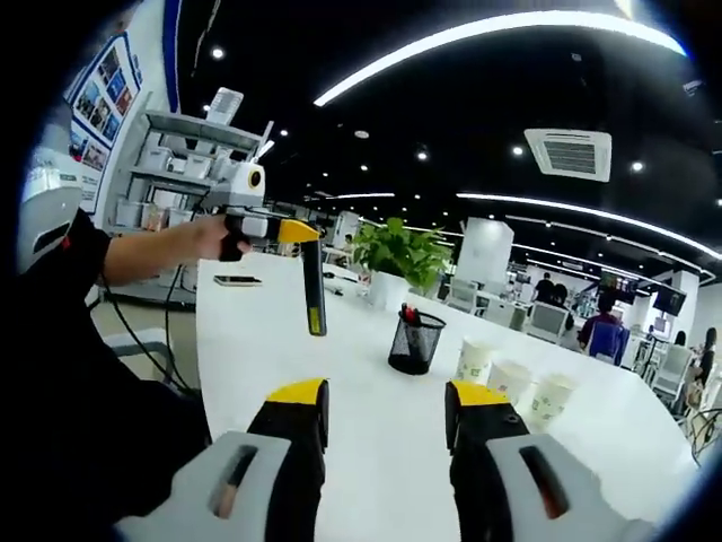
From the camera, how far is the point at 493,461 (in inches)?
1.62

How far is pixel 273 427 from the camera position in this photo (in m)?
0.06

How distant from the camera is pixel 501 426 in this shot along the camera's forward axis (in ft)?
0.20

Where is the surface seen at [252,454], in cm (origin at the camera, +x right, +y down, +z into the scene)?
(-3.5, 5.0, 4.5)

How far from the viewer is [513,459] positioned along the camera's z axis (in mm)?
40

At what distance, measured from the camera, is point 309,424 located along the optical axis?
2.63 inches

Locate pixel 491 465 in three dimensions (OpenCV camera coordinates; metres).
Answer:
(0.029, 0.048, 0.041)

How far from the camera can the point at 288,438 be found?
58mm

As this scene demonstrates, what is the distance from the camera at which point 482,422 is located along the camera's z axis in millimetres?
64

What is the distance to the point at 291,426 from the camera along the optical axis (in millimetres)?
64

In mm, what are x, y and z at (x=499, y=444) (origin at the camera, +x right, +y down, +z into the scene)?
(34, 47, 47)

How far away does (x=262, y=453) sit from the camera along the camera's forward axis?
0.04 meters
